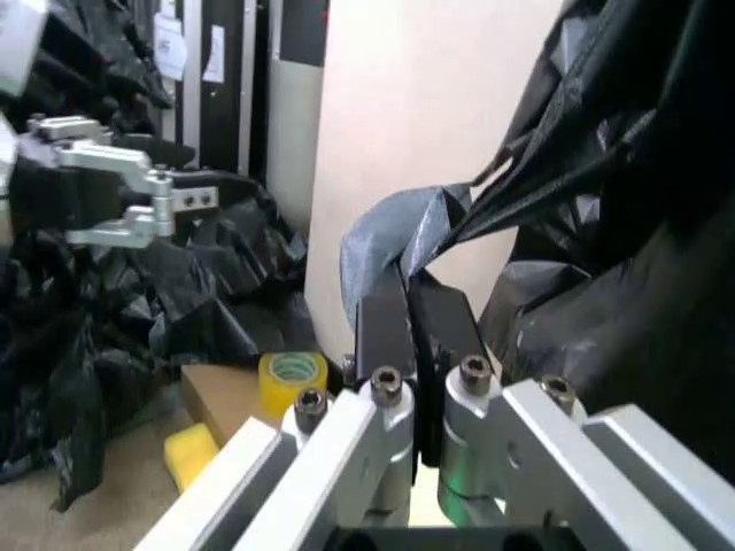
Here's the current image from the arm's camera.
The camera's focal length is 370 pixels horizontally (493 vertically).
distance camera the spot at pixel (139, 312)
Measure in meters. 0.659 m
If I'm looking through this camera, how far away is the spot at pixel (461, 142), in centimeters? 54.4 cm
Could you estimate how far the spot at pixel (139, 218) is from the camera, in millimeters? 205 mm
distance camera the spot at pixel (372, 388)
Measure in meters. 0.087 m
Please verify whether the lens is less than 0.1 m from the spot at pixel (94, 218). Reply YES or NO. NO
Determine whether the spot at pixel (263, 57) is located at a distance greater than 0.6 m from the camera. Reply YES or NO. YES
